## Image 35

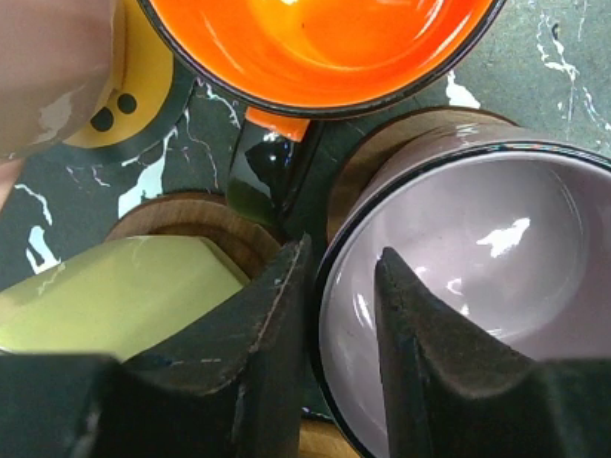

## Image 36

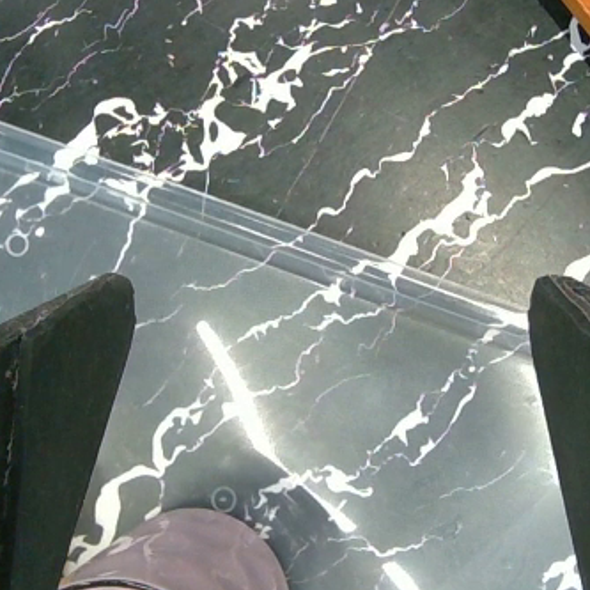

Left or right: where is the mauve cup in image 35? Right.
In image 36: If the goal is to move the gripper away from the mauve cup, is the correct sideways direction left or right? Right.
